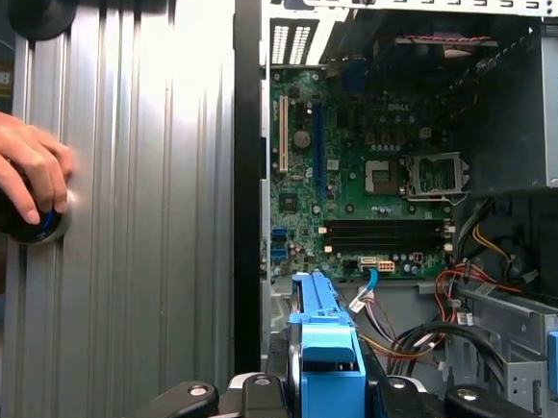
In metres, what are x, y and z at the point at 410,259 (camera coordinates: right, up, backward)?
(0.153, -0.059, -0.439)

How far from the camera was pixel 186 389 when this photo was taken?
106 mm

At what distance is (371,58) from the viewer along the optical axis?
0.37 m

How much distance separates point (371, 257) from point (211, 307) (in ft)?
0.64

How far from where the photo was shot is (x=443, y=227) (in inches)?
17.25

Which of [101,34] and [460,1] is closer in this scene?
[460,1]

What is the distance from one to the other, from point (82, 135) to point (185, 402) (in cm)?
42.3

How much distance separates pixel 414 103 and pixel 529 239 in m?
0.22

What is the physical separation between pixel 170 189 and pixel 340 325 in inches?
13.82

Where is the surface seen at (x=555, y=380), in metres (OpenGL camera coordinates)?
(0.218, -0.135, -0.293)

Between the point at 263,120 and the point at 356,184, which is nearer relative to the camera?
the point at 263,120

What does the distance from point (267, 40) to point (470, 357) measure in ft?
1.24

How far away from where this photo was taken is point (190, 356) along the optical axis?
0.44 metres

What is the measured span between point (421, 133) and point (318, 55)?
150mm

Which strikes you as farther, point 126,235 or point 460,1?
point 126,235

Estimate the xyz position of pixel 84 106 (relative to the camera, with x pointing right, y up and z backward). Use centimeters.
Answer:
(-22.8, 12.0, -44.6)

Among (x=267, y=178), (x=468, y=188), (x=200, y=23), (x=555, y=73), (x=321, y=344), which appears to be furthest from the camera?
(x=200, y=23)

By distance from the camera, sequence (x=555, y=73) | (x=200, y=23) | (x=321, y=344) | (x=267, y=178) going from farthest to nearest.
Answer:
(x=200, y=23)
(x=555, y=73)
(x=267, y=178)
(x=321, y=344)

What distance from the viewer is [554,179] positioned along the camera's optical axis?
311 mm

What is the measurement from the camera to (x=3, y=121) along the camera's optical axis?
40.6 cm

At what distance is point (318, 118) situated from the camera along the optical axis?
0.44 m

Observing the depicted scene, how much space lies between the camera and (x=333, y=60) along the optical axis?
419 millimetres

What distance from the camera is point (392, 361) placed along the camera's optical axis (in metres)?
0.39
